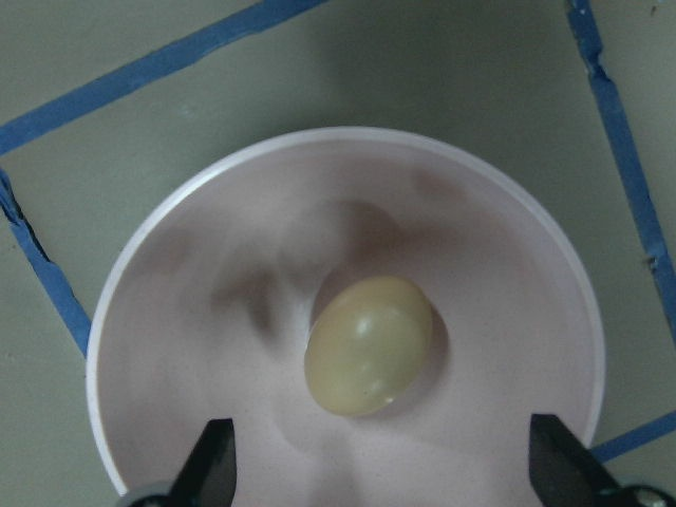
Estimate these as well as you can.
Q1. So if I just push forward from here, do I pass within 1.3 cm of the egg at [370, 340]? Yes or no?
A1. No.

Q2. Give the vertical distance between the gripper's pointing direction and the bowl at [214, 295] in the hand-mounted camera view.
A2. Up by 3.9 cm.

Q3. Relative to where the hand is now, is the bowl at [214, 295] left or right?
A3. Left.

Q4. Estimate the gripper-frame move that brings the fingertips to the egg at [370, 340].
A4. Left by 0.2 cm; up by 2.6 cm; forward by 1.4 cm.

